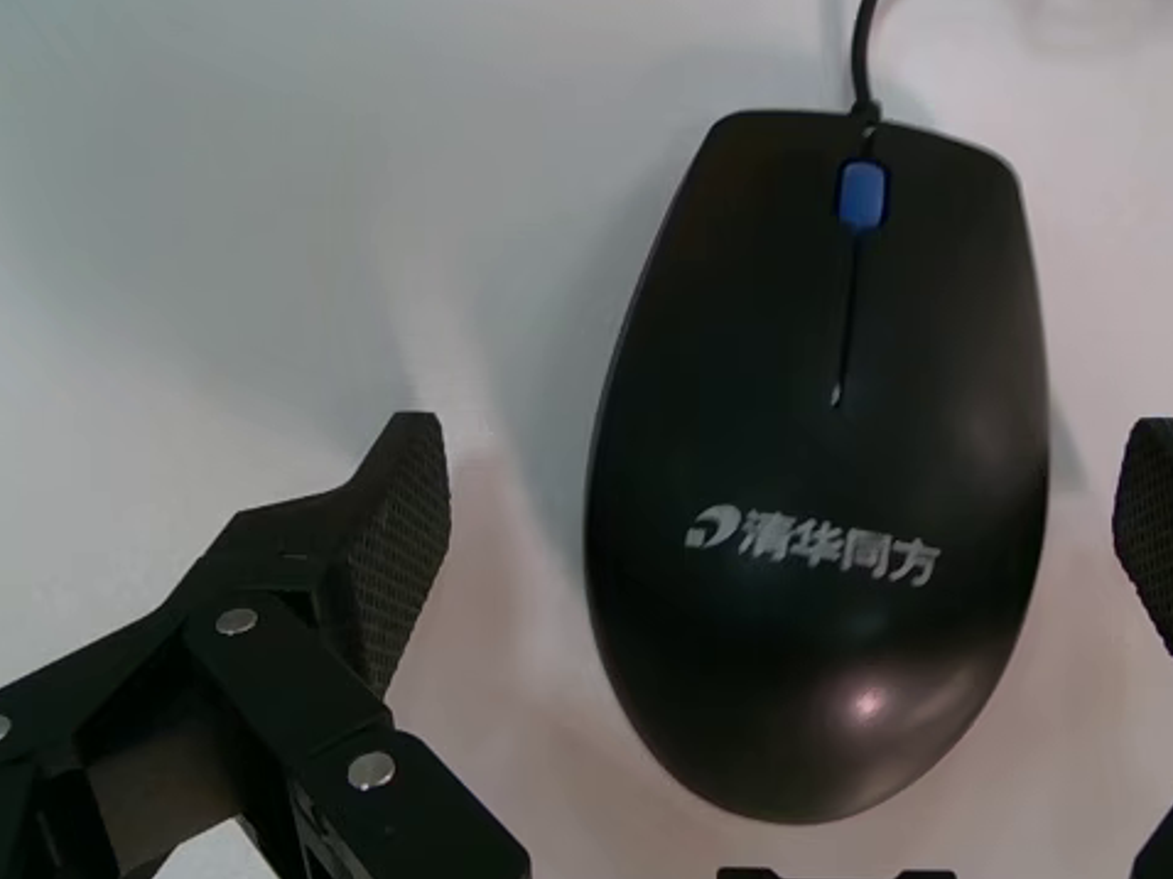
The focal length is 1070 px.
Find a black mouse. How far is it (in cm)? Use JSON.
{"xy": [823, 421], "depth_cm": 13.8}
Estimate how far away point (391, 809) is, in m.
0.076
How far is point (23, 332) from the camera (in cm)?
17.8
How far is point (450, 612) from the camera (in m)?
0.164
